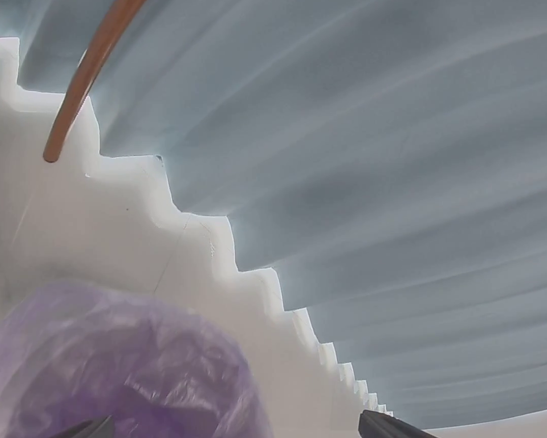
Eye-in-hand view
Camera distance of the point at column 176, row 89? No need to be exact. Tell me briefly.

Close to 393 mm.

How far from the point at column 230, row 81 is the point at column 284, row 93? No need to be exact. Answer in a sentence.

It comes to 87 mm.

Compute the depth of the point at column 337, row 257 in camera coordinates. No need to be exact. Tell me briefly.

Estimated at 694 mm.

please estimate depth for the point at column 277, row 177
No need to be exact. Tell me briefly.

Roughly 502 mm.

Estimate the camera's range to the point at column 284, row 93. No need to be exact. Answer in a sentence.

The depth is 415 mm.

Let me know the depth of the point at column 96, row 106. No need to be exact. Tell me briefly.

Close to 439 mm.

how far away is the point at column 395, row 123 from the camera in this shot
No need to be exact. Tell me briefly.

Looks like 428 mm.

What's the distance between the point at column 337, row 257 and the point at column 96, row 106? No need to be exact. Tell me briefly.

About 648 mm, straight-line.

